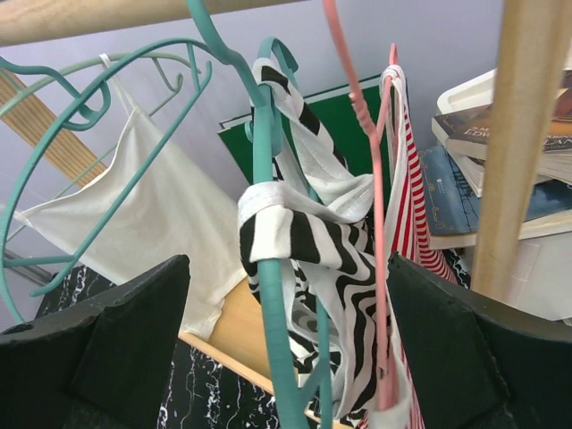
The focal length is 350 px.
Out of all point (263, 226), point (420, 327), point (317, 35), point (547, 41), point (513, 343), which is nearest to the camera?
point (513, 343)

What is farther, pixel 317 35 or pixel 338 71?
pixel 338 71

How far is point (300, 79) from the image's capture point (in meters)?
0.600

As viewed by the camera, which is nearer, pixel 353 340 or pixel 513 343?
pixel 513 343

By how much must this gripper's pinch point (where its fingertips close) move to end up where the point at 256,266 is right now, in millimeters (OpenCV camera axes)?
(-12, 2, 3)

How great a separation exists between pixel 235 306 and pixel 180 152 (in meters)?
0.330

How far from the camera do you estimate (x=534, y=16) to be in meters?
0.084

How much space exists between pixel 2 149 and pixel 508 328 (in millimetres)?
835

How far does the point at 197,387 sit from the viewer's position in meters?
0.629

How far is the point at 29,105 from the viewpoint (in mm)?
413

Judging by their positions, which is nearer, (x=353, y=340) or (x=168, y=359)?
(x=168, y=359)

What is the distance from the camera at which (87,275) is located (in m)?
0.918

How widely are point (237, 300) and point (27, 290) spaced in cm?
61.7

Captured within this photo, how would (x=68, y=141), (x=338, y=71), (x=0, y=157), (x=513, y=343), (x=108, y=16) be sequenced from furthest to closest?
(x=0, y=157) → (x=338, y=71) → (x=68, y=141) → (x=108, y=16) → (x=513, y=343)

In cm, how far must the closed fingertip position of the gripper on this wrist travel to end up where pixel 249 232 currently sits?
2.0

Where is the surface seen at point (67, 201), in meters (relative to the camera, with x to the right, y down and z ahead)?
(-0.285, -0.022, 0.444)

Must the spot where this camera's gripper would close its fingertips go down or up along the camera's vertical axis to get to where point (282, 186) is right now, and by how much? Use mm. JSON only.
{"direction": "up", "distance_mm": 34}

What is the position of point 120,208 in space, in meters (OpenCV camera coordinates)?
(-0.242, -0.014, 0.498)

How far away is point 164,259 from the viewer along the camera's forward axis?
0.600 m

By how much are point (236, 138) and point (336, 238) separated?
45.5cm

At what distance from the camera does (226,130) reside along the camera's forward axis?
0.592 metres

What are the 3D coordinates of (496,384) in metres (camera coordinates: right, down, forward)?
(0.041, 0.033, 0.069)

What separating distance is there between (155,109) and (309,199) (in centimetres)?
50.3

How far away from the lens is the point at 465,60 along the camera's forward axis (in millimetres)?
572

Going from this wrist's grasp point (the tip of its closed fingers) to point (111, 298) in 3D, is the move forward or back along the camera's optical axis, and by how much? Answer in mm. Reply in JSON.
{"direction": "back", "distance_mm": 52}

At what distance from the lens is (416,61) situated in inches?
22.41
